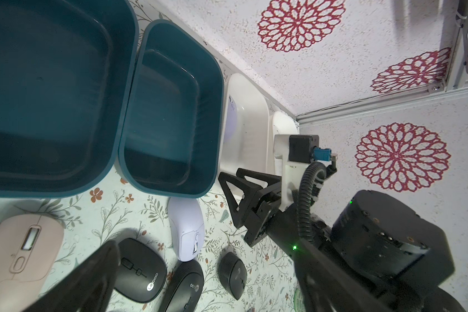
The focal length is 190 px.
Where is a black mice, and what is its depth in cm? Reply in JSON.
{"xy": [141, 272], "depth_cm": 24.9}
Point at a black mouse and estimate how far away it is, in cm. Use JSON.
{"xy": [232, 272], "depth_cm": 36.7}
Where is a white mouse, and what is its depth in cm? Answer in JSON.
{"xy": [187, 229], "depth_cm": 30.2}
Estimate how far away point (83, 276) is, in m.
0.062
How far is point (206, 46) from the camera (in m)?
0.457
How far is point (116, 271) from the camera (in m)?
0.083
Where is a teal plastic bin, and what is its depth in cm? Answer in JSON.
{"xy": [169, 145], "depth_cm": 33.8}
